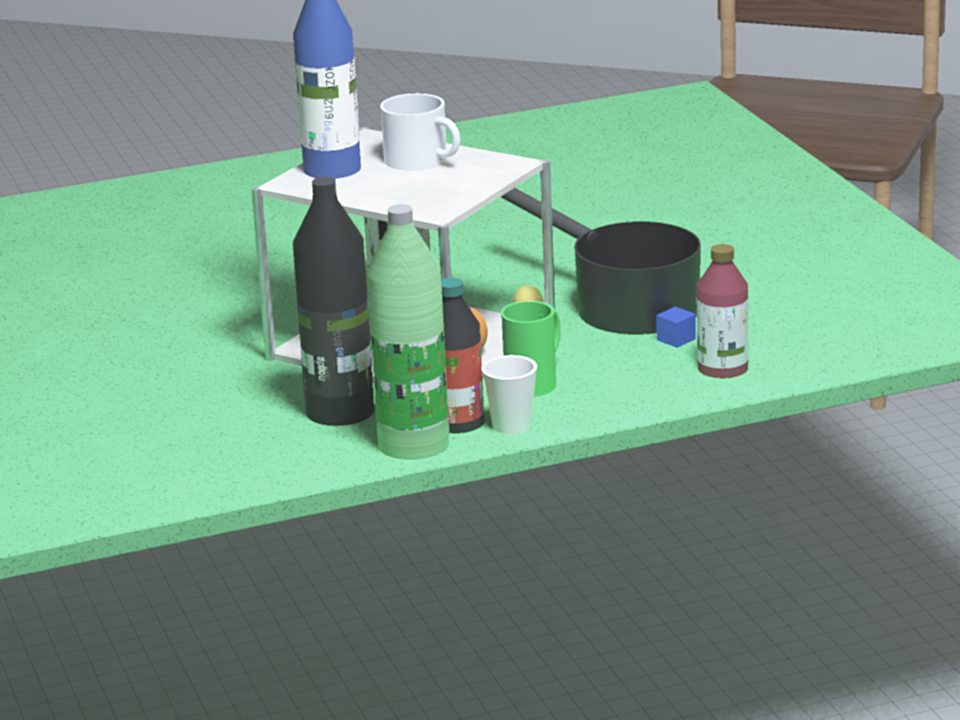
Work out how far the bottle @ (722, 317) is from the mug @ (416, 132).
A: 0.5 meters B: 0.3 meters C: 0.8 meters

A

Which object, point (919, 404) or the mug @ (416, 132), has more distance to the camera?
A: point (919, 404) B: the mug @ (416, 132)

A

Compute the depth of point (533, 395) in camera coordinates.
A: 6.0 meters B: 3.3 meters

B

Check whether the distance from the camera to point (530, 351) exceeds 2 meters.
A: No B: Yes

B

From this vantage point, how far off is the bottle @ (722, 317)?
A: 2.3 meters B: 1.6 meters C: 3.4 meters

C

